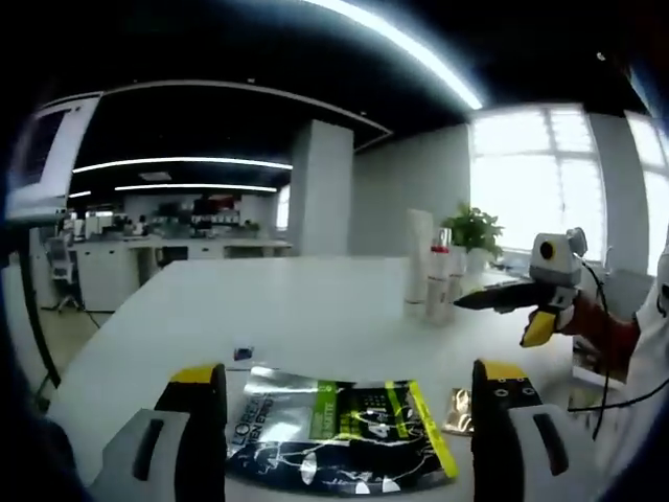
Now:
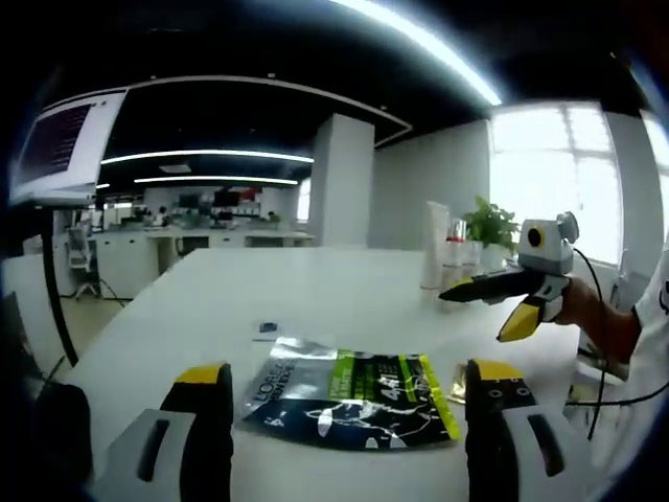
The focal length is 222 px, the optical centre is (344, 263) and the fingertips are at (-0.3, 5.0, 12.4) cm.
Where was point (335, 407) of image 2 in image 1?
[319, 449]
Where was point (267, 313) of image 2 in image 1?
[242, 335]
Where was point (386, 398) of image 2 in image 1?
[374, 436]
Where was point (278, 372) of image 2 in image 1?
[255, 410]
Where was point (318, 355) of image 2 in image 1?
[297, 387]
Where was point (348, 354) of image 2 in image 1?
[329, 385]
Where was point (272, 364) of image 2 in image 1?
[247, 400]
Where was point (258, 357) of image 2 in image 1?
[233, 391]
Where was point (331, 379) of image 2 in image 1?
[313, 416]
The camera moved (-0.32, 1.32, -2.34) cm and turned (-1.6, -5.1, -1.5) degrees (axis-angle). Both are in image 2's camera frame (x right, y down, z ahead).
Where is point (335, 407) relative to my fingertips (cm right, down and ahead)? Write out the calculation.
In image 1: (319, 449)
Lens distortion: too large to triangulate
Estimated depth: about 12.5 cm
Right of the camera: about -0.6 cm
Down from the camera: about 9.5 cm
Offset = (right, down, depth) - fingertips = (-0.6, 9.5, 12.5) - (-0.3, 5.0, 12.4) = (-0.3, 4.5, 0.1) cm
If I closed now, would that point be between the fingertips? no
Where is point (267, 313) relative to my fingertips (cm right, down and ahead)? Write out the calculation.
In image 1: (242, 335)
Lens distortion: too large to triangulate
Estimated depth: about 27.4 cm
Right of the camera: about -10.2 cm
Down from the camera: about 6.5 cm
Offset = (right, down, depth) - fingertips = (-10.2, 6.5, 27.4) - (-0.3, 5.0, 12.4) = (-9.9, 1.5, 15.0) cm
If I closed now, would that point be between the fingertips? no
